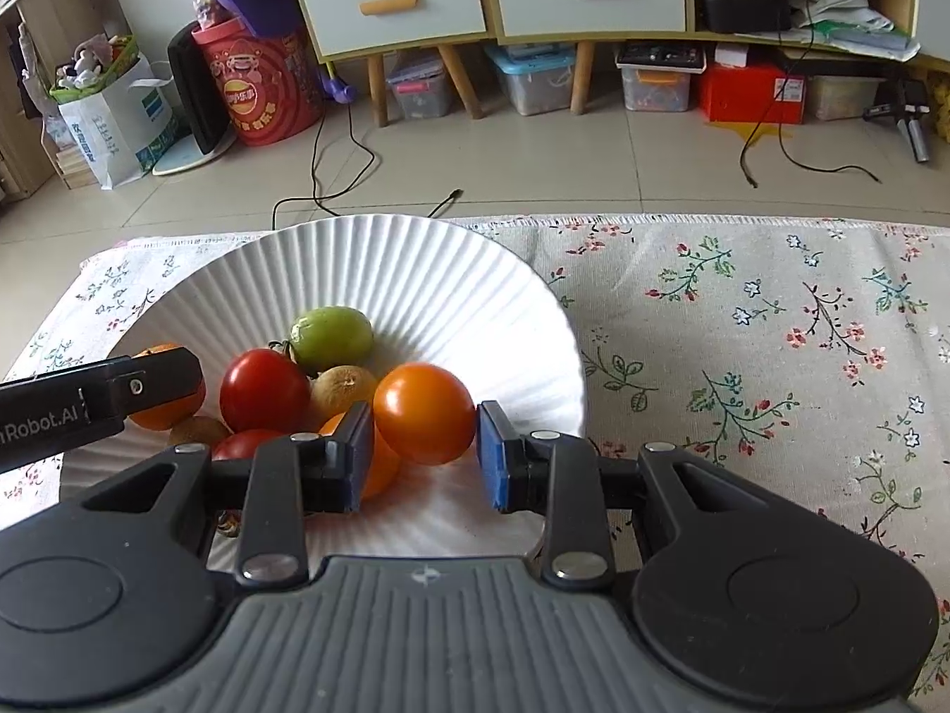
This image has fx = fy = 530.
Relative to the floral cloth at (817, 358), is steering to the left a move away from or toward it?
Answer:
Away from
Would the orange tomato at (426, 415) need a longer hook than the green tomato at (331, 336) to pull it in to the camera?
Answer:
No
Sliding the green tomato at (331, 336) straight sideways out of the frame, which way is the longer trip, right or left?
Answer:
Right
